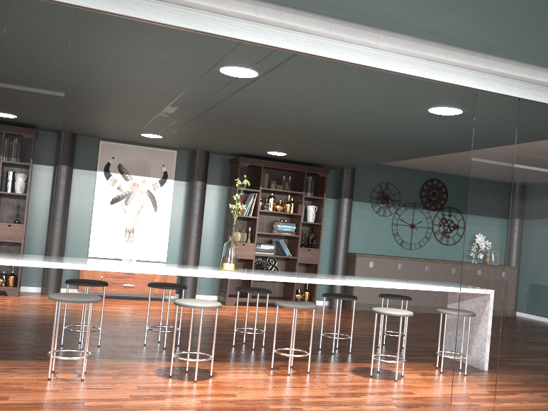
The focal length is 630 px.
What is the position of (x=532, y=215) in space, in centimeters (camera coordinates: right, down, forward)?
(143, 5, 341)

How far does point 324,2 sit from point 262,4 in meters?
0.28

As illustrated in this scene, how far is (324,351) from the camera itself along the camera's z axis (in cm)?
563

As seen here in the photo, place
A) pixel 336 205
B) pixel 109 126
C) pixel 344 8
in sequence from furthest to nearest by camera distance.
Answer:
pixel 336 205 > pixel 109 126 > pixel 344 8

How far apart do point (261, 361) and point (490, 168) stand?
251 cm

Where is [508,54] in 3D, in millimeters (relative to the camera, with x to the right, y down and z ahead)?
(1191, -765, 3148)

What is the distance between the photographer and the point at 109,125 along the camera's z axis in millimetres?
7072

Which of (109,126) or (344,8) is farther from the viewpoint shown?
(109,126)

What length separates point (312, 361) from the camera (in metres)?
5.14

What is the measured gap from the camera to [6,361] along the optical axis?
2540 millimetres

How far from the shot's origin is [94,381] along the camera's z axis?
396 centimetres

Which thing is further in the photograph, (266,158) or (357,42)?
(266,158)

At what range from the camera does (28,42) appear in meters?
2.58

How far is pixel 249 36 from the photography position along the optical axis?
2857mm

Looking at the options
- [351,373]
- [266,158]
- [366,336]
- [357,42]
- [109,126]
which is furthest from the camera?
[266,158]

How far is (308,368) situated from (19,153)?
2.85m

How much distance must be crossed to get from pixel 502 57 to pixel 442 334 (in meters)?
4.79

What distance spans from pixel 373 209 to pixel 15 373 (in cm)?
757

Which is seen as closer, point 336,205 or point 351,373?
point 351,373

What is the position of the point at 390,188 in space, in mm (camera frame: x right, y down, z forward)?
(1816, -260, 9743)

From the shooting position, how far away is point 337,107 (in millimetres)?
4858

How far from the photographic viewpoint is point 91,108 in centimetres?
602

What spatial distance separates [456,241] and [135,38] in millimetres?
7732
